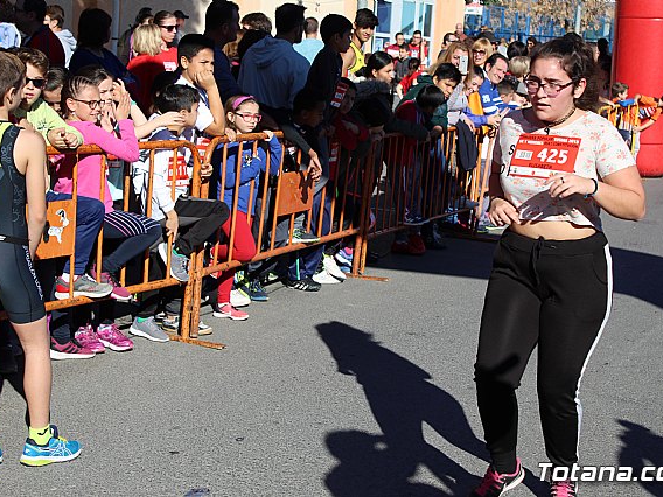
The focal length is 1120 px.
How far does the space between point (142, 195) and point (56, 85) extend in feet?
2.77

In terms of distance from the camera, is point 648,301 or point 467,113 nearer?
point 648,301

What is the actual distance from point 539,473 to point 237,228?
322cm

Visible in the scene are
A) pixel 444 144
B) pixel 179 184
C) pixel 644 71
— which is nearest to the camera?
pixel 179 184

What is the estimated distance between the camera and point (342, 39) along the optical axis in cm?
925

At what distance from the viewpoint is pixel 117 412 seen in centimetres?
567

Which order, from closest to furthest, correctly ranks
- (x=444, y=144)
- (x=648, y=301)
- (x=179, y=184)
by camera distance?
1. (x=179, y=184)
2. (x=648, y=301)
3. (x=444, y=144)

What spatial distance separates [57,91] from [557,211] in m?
3.55

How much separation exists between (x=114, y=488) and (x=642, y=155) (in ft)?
45.8

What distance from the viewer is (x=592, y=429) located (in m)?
5.75

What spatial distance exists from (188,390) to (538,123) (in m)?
2.56

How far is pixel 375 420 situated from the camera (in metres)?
5.74

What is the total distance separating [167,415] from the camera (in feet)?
18.5

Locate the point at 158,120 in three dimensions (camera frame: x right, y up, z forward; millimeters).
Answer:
(-1089, 803, 7021)

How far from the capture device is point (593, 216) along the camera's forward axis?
4554 millimetres

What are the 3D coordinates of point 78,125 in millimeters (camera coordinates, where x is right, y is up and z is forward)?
(-1460, 712, 6458)

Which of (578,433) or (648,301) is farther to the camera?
(648,301)

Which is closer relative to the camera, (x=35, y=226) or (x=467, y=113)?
(x=35, y=226)

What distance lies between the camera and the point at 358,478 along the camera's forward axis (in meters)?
4.98

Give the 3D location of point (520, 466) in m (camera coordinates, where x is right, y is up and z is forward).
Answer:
(0.81, -0.94, 4.79)

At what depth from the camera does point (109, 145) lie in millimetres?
6358

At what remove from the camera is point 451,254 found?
415 inches

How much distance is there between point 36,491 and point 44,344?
637mm
